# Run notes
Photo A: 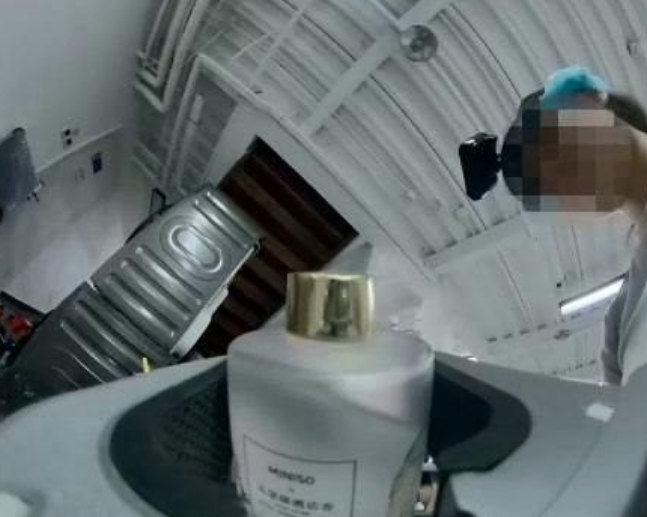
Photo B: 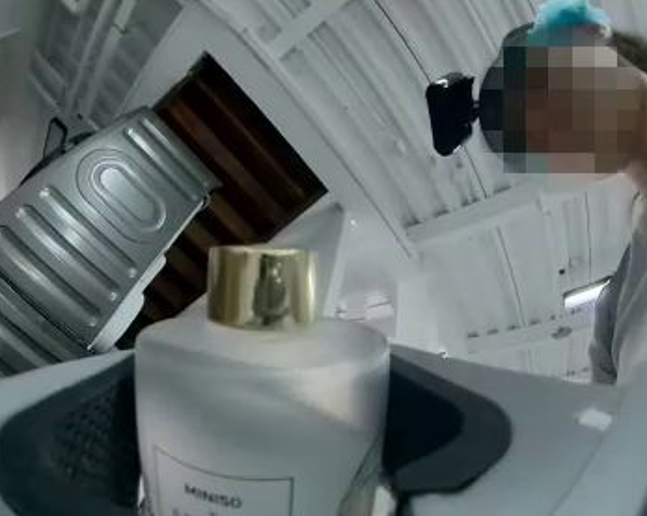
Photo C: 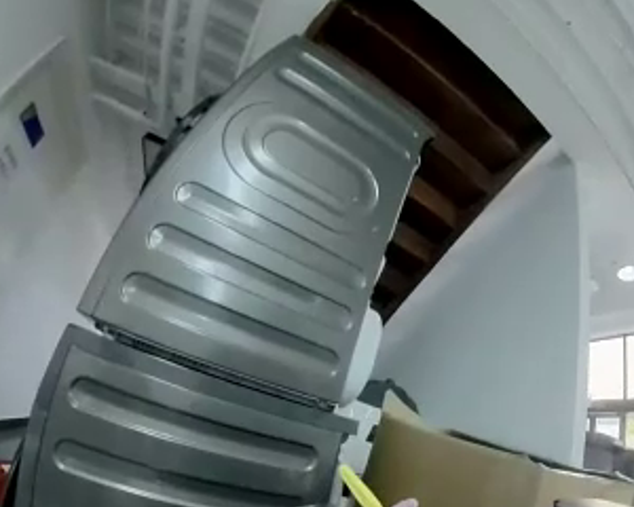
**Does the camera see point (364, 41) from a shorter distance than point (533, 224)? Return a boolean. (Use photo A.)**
true

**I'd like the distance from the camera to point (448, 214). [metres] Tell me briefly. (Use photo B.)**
Point (448, 214) sits 2.17 m from the camera.

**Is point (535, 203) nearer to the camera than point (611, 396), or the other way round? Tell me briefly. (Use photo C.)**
Between point (611, 396) and point (535, 203), the one more in the foreground is point (535, 203).

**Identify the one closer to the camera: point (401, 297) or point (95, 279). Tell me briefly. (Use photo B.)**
Between point (95, 279) and point (401, 297), the nearer to the camera turns out to be point (95, 279).

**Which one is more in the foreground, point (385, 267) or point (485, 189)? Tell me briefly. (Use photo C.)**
Of point (385, 267) and point (485, 189), the lower depth value goes to point (485, 189).

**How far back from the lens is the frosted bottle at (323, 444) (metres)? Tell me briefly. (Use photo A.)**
From the lens, the frosted bottle at (323, 444) is about 0.06 m away.

